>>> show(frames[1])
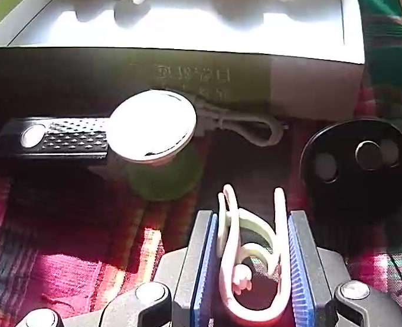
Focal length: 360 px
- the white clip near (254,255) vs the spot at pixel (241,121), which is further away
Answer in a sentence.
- I'd go with the spot at pixel (241,121).
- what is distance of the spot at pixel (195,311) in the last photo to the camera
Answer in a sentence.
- That's 79mm.
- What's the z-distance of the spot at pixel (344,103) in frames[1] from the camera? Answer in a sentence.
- It's roughly 146mm from the lens.
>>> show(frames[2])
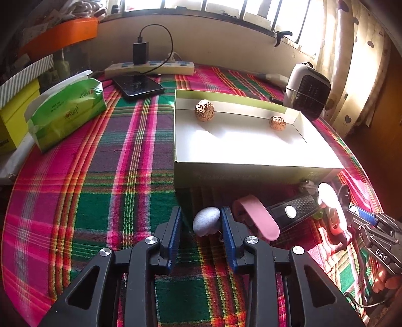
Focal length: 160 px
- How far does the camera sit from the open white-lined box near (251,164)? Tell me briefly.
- Estimated at 126mm.
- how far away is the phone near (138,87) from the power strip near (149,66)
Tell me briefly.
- Approximately 128mm.
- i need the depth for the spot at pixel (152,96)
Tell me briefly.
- Close to 249mm.
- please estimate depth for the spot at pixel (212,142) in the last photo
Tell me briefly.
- Depth: 190mm.
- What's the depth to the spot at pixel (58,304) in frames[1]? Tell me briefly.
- Approximately 129mm.
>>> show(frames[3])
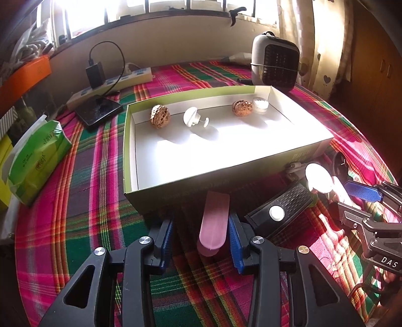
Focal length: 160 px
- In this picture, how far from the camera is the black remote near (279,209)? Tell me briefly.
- Depth: 106mm.
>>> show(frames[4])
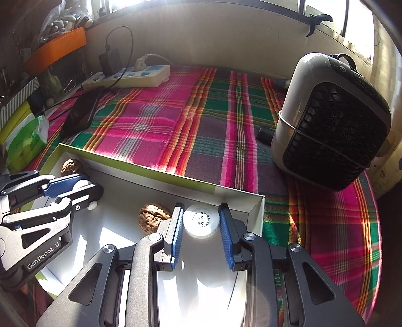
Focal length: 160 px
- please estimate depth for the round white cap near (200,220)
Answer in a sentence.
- I'd estimate 104mm.
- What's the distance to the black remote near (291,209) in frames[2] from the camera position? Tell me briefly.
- Estimated at 121mm.
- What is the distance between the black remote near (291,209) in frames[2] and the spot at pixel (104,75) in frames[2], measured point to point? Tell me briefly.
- Looks like 535mm.
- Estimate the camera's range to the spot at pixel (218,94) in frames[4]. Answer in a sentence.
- It's 254mm away.
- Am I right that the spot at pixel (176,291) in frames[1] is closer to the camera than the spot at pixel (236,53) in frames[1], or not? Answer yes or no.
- Yes
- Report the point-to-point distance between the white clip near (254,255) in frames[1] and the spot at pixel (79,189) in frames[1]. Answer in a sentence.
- I get 84mm.
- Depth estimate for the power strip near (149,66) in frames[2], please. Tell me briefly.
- About 323mm from the camera.
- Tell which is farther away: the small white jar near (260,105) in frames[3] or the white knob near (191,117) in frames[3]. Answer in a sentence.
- The small white jar, it's more distant.
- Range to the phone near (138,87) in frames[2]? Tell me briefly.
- 256mm, roughly.
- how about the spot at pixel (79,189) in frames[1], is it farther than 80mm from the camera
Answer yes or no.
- Yes
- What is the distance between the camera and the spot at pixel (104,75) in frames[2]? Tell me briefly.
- 332mm.
